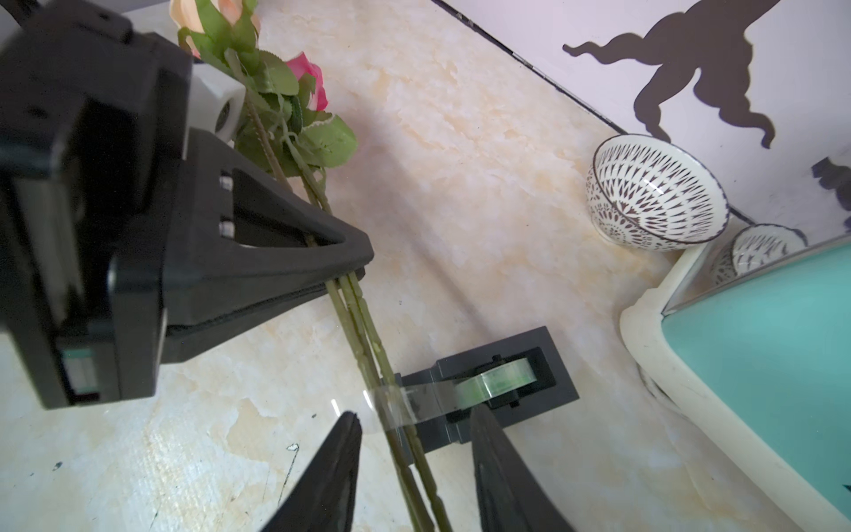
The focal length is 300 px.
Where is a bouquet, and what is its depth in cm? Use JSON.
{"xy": [363, 343], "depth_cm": 11.7}
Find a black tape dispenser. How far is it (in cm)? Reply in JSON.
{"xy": [556, 382], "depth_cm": 18.0}
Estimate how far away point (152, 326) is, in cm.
7.9
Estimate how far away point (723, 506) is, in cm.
20.7
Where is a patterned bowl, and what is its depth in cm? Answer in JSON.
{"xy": [654, 198], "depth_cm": 30.2}
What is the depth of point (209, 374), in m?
0.22
